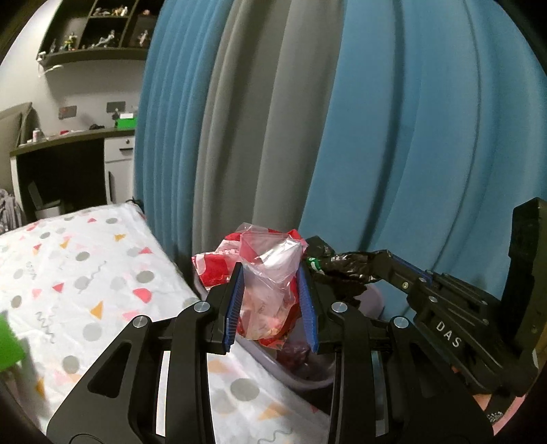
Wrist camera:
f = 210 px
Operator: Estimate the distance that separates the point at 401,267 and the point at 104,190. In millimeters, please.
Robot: ~1499 mm.
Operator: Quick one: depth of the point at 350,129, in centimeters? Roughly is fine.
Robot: ~29 cm.
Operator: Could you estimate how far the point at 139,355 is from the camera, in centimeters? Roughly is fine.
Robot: ~5 cm.
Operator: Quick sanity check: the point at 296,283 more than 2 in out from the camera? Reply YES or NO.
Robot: YES.
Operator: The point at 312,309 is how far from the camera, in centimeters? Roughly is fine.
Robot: ~8 cm.
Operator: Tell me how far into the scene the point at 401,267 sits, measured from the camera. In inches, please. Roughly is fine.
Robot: ~5 in.
